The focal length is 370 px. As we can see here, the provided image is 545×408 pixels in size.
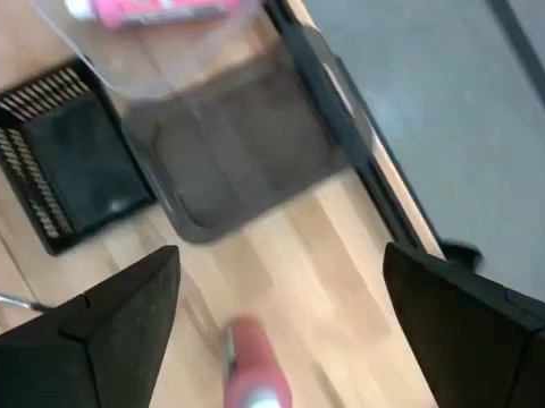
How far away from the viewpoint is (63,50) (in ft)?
1.26

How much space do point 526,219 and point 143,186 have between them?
1594 millimetres

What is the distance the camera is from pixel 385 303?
423 mm

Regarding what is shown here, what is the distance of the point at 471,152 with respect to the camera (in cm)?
146.8

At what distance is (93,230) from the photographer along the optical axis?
35.8 centimetres

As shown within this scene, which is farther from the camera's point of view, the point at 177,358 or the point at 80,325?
the point at 177,358

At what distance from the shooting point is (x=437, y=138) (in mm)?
1443

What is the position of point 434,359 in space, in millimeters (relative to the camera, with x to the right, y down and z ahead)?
(37, 36, 86)

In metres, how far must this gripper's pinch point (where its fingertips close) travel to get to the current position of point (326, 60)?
0.29

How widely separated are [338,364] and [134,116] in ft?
1.10

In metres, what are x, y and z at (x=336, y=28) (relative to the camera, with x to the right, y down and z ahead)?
(0.235, -0.648, 1.372)

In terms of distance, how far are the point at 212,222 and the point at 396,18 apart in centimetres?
137.7

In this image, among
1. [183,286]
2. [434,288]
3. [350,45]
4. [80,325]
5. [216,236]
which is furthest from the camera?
[350,45]

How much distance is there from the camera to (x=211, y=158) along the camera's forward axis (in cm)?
39.8

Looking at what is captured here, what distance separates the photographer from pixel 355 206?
0.42m

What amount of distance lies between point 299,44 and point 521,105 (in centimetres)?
153.7

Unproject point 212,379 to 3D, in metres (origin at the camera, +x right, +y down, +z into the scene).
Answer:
(-0.067, 0.196, 0.410)

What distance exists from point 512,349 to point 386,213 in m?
0.36

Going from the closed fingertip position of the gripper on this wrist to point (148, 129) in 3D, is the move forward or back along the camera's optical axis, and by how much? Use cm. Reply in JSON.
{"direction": "forward", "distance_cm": 23.8}

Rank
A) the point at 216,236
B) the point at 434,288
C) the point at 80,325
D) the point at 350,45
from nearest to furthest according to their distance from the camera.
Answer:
the point at 80,325 < the point at 434,288 < the point at 216,236 < the point at 350,45

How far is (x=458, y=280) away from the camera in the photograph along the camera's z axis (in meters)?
0.08

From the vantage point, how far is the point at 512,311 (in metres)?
0.07

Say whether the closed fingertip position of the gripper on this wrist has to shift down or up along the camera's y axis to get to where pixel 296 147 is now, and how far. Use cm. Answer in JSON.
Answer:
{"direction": "up", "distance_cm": 8.1}

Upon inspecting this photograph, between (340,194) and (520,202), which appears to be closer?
(340,194)

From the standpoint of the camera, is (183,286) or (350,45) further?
(350,45)

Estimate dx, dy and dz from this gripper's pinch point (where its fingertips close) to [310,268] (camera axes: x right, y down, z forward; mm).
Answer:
(36, 52, 301)

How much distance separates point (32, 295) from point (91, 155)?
0.16 metres
